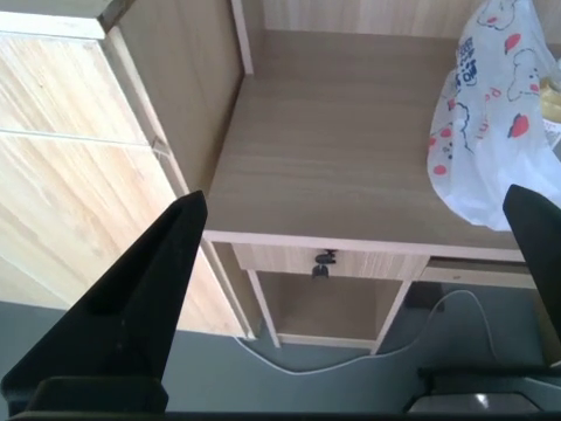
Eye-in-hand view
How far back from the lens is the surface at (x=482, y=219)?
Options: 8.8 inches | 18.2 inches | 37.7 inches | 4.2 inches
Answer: 18.2 inches
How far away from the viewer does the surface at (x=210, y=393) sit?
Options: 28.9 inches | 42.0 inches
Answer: 42.0 inches
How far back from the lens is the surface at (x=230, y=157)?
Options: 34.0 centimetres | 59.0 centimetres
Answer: 59.0 centimetres
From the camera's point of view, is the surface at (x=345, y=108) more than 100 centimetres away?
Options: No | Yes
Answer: No
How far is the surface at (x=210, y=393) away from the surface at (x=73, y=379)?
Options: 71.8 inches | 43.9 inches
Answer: 43.9 inches
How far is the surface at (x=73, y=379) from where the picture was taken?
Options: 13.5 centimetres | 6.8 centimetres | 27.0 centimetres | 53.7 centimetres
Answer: 6.8 centimetres
